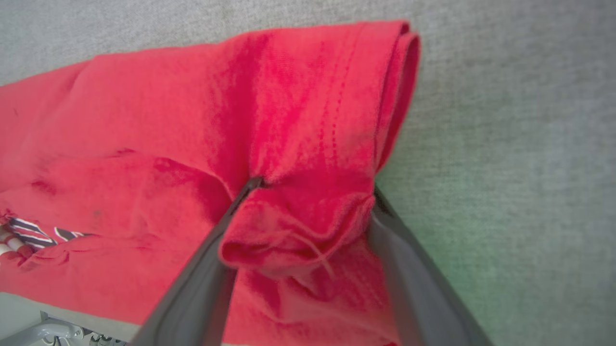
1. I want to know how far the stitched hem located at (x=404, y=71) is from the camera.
Roughly 0.077 meters from the viewpoint.
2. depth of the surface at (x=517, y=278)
Roughly 0.082 meters from the viewpoint.
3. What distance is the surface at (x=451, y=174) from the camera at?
Roughly 0.082 meters.
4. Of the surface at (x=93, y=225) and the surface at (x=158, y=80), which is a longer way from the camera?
My answer is the surface at (x=93, y=225).
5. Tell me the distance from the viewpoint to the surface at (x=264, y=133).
That's 0.093 meters.
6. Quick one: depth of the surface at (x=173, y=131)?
It's about 0.095 meters away.
